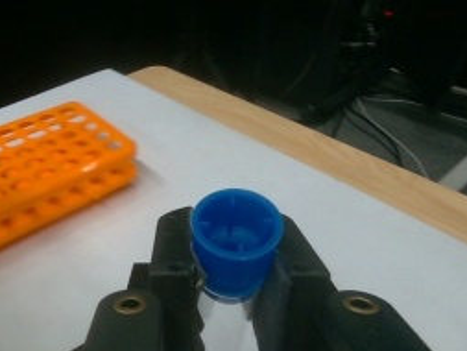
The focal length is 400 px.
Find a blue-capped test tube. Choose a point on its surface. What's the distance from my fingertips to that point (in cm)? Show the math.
Where the fingertips would meet: at (213, 244), depth ≈ 11.2 cm
Blue-capped test tube: at (235, 242), depth ≈ 8.8 cm
Ahead = object depth - fingertip depth = 8.8 - 11.2 = -2.4 cm
Right of the fingertips ≈ 0.3 cm
Down from the fingertips ≈ -0.2 cm
Total distance = √(ahead² + right² + down²) = √((-2.4)² + 0.3² + (-0.2)²) = 2.4 cm
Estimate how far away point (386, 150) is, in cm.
156.0
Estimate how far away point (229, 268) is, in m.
0.08
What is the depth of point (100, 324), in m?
0.07
